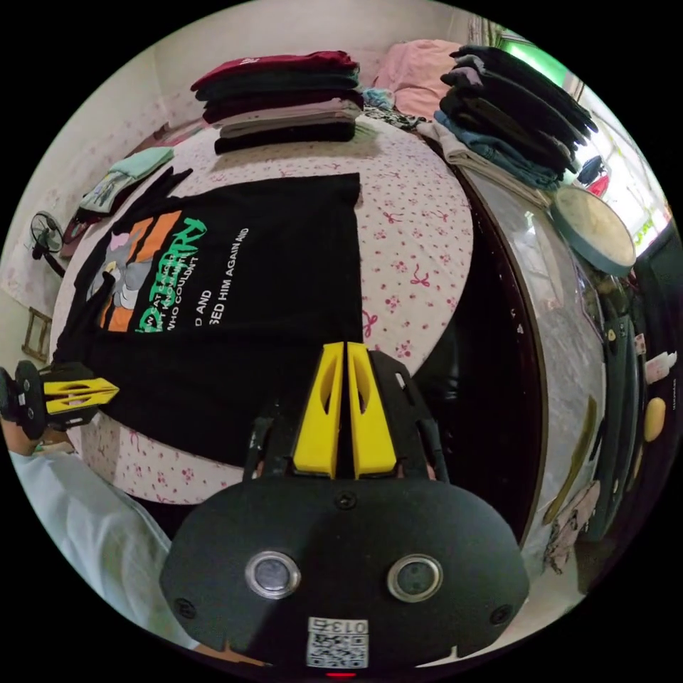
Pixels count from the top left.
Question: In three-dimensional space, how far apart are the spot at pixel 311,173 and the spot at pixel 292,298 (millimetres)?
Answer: 261 mm

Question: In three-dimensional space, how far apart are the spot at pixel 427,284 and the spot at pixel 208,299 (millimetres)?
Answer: 247 mm

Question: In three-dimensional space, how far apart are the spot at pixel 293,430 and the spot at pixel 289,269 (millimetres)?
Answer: 171 mm

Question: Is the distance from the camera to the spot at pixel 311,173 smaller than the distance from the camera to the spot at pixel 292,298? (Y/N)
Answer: N

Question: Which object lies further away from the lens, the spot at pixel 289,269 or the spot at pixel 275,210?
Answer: the spot at pixel 275,210

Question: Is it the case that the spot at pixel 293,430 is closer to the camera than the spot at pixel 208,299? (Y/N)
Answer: Y

